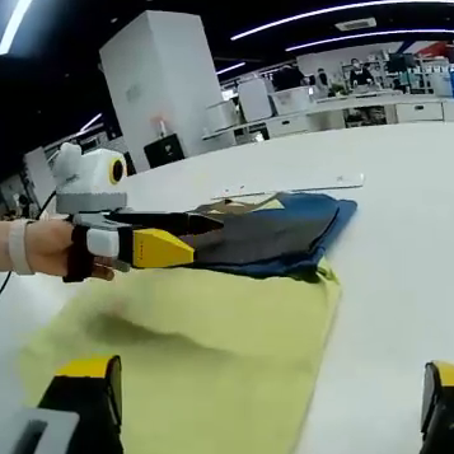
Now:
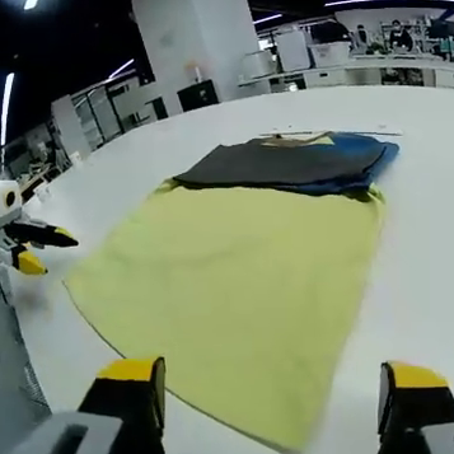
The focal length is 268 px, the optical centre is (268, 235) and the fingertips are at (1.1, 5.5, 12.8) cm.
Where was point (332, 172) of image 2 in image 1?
[277, 248]
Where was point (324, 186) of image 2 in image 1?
[269, 266]
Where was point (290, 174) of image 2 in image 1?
[234, 252]
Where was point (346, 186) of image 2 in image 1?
[292, 266]
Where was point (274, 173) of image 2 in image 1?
[217, 251]
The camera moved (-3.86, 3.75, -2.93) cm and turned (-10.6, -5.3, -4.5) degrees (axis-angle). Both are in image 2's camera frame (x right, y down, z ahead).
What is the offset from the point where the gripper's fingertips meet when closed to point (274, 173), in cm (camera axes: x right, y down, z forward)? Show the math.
In image 1: (217, 251)
Lens distortion: small
Corrected for the turn = (217, 251) rotated by (10.6, 5.3, 4.5) degrees = (243, 198)
Parallax in x = 243 − 274 = -31 px
Pixels from centre = 243 − 268 = -25 px
Depth = (focal length × move right − pixels from centre × move ahead) ÷ parallax = (268 × (-3.86) − (-25) × (-2.93)) ÷ (-31) = (-1034.48 − 73.25) ÷ (-31) = -1107.73 ÷ (-31) = 35.7 cm
Right of the camera = (x − centre x) × depth ÷ focal length = (274 − 268) × 35.7 ÷ 268 = 0.8 cm
Down from the camera = (y − centre y) × depth ÷ focal length = (173 − 235) × 35.7 ÷ 268 = -8.3 cm
Offset = (right, down, depth) − fingertips = (0.8, -8.3, 35.7) − (1.1, 5.5, 12.8) = (-0.3, -13.8, 22.9) cm
Is that point where the fingertips would close? no
